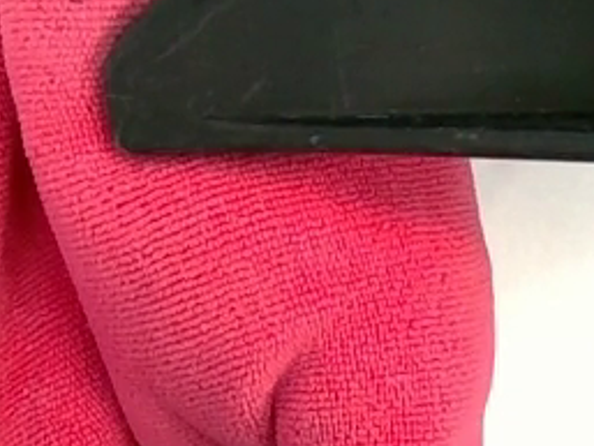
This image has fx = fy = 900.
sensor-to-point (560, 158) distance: 10cm
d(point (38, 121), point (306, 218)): 4cm
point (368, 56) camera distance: 11cm
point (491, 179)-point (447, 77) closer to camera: point (447, 77)
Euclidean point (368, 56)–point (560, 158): 3cm
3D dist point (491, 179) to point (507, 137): 12cm
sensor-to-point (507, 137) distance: 10cm
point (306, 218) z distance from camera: 12cm
